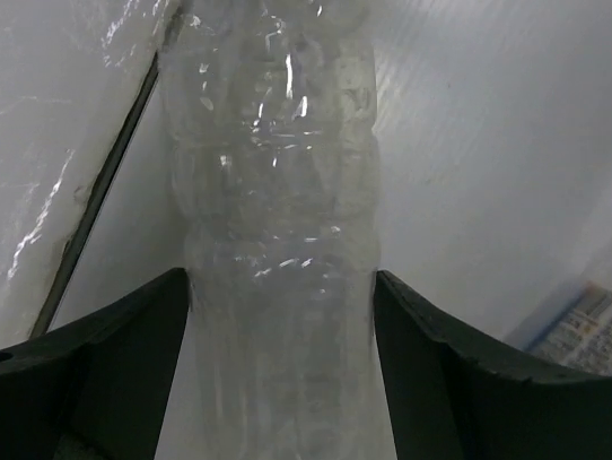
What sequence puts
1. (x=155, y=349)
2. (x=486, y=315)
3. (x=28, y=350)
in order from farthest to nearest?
1. (x=486, y=315)
2. (x=155, y=349)
3. (x=28, y=350)

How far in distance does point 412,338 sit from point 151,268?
0.376 feet

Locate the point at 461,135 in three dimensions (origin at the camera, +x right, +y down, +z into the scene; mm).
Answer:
(60, -37, 172)

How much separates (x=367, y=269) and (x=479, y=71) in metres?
0.087

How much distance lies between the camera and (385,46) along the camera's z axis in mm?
164

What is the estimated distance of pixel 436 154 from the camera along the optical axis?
17.3 cm

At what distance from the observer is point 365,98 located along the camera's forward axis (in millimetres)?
166

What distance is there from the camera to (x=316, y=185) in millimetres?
160

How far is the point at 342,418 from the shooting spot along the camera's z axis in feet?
0.596

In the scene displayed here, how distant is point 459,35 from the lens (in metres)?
0.165

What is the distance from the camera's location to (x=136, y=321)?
10.1 centimetres

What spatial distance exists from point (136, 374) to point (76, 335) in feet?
0.065

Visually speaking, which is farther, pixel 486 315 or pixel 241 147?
pixel 486 315

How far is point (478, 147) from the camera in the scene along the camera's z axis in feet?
0.569

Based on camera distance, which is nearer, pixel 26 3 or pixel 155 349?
pixel 155 349

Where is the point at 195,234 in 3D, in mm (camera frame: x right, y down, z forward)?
(-42, 2, 169)

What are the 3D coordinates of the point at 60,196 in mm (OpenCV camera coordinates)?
(-94, -13, 166)

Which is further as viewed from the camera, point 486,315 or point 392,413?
point 486,315

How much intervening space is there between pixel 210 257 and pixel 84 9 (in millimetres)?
100

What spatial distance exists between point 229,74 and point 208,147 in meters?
0.027

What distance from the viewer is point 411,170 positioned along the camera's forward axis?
0.569 feet

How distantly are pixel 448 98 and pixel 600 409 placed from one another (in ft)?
0.478

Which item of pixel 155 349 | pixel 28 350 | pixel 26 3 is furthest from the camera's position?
pixel 26 3
